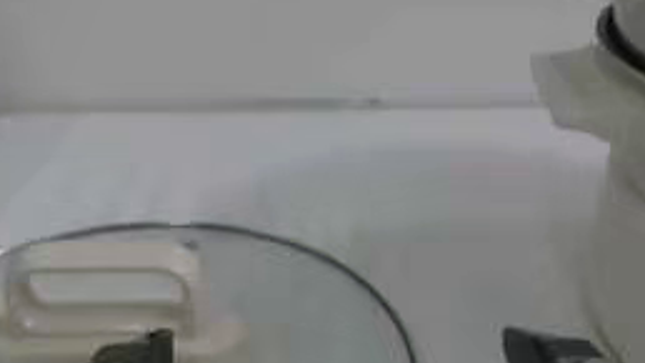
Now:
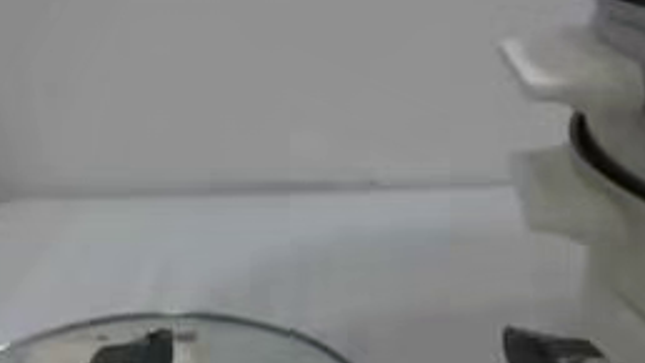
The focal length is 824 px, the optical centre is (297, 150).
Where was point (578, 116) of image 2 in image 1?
[608, 15]
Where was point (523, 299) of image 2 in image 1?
[532, 215]
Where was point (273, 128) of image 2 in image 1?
[276, 42]
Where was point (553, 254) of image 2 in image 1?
[563, 172]
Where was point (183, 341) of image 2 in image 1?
[187, 252]
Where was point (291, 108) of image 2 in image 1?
[295, 21]
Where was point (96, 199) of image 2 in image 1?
[92, 111]
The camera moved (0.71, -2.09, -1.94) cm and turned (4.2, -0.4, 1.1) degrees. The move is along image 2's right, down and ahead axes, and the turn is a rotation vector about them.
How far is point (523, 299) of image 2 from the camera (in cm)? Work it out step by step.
Same point in image 1: (532, 215)
Lens distortion: small
Corrected for the turn = (532, 215) rotated by (-4.2, 0.4, -1.1) degrees = (542, 272)
Parallax in y = 272 - 299 = -27 px
Pixels from centre = 272 - 150 = 122 px
Depth = (focal length * move down - pixels from centre * move ahead) / parallax = (824 * (-2.09) - 122 * (-1.94)) / (-27) = (-1722.16 - (-236.68)) / (-27) = -1485.48 / (-27) = 55.0 cm
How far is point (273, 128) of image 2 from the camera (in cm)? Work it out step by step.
Same point in image 1: (276, 42)
Lens distortion: small
Corrected for the turn = (276, 42) rotated by (-4.2, 0.4, -1.1) degrees = (280, 103)
Parallax in y = 103 - 128 = -25 px
Pixels from centre = 103 - 150 = -47 px
Depth = (focal length * move down - pixels from centre * move ahead) / parallax = (824 * (-2.09) - (-47) * (-1.94)) / (-25) = (-1722.16 - 91.18) / (-25) = -1813.34 / (-25) = 72.5 cm
